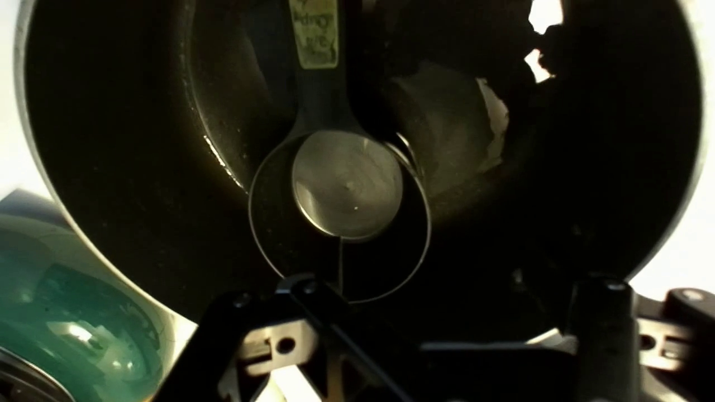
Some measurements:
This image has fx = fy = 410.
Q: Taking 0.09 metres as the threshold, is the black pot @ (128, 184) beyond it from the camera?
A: Yep
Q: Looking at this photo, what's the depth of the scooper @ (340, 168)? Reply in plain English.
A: Along the camera's viewing axis, the scooper @ (340, 168) is 0.228 metres out.
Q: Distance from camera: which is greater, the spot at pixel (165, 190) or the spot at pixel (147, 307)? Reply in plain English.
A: In this photo, of the spot at pixel (165, 190) and the spot at pixel (147, 307), the more distant one is the spot at pixel (147, 307).
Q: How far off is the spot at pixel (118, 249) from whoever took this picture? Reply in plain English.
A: The camera depth at the spot at pixel (118, 249) is 0.151 metres.
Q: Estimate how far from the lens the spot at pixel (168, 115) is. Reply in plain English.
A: From the viewpoint of this photo, the spot at pixel (168, 115) is 0.177 metres away.
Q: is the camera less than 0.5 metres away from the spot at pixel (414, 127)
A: Yep
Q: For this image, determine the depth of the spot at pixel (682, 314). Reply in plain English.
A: The spot at pixel (682, 314) is at a depth of 0.110 metres.
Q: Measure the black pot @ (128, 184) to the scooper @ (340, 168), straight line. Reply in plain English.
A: Straight-line distance, the black pot @ (128, 184) to the scooper @ (340, 168): 0.105 metres.
